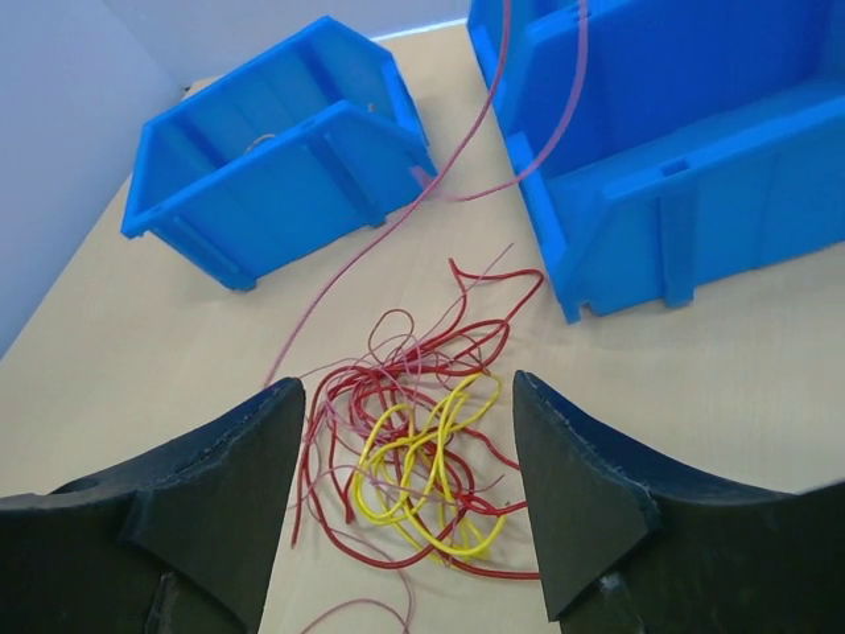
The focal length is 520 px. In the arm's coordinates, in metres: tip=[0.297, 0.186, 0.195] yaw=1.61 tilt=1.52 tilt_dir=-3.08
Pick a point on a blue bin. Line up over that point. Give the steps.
Blue bin: at (242, 205)
Spot straight below the gripper: (547, 533)
Error right in the image ≈ -0.181 m
Error up in the image ≈ 0.242 m
Image right, in the arm's axes = (cos(yaw), sin(yaw)) = (cos(1.61), sin(1.61)) = (-0.039, 0.999)
Image up, in the arm's axes = (-sin(yaw), cos(yaw)) = (-0.999, -0.039)
Move = error right * image right + error up * image up = -0.181 * (-0.039, 0.999) + 0.242 * (-0.999, -0.039) = (-0.235, -0.190) m
New position = tip + move = (0.297, 0.186) + (-0.235, -0.190) = (0.062, -0.004) m
Length of the move = sqrt((-0.235)^2 + (-0.190)^2) = 0.302 m
Already lined up (within 0.02 m)? 0.302 >= 0.02, so no
